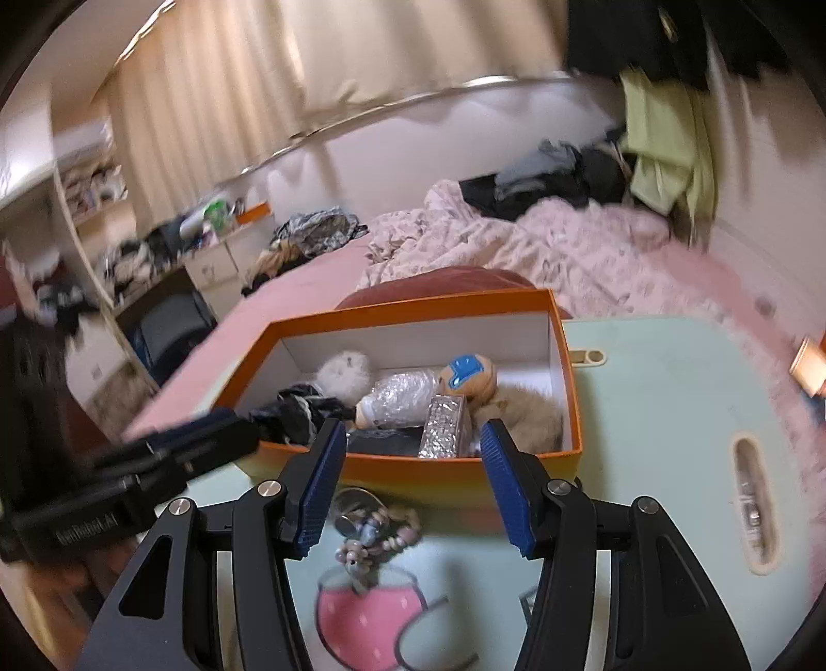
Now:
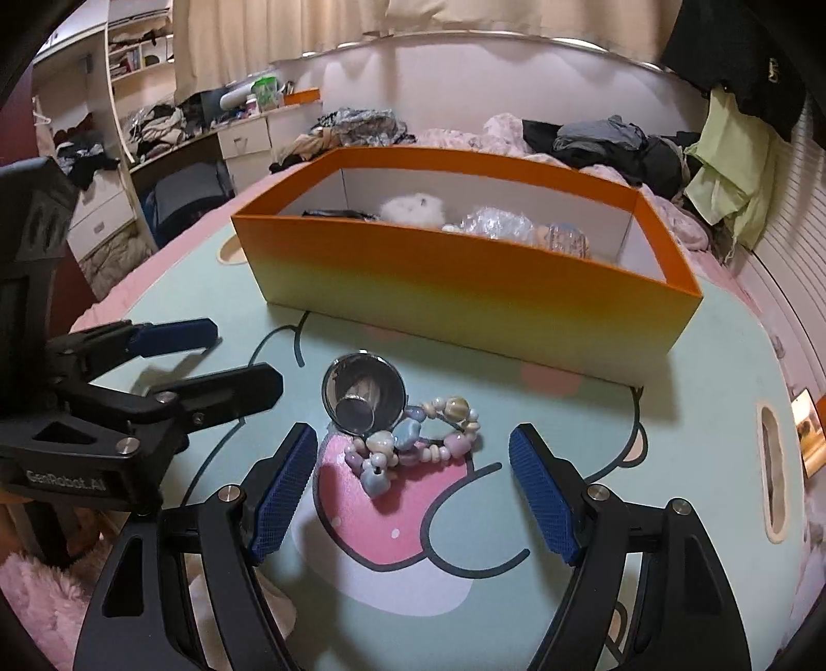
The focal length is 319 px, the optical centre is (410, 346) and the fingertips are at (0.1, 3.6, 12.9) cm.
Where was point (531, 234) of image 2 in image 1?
[429, 397]
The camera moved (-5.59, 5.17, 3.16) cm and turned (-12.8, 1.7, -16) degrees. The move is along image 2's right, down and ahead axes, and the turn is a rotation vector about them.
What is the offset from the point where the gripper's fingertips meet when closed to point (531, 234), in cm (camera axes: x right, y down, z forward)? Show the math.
Match in image 1: (429, 397)
Lens distortion: too large to triangulate
Depth ≈ 15.0 cm
Right of the camera ≈ 6.3 cm
Down from the camera ≈ -5.9 cm
Offset = (right, down, depth) − fingertips = (6.3, -5.9, 15.0) − (0.1, 3.6, 12.9) = (6.2, -9.5, 2.1) cm
Would closing now pinch that exact spot? no
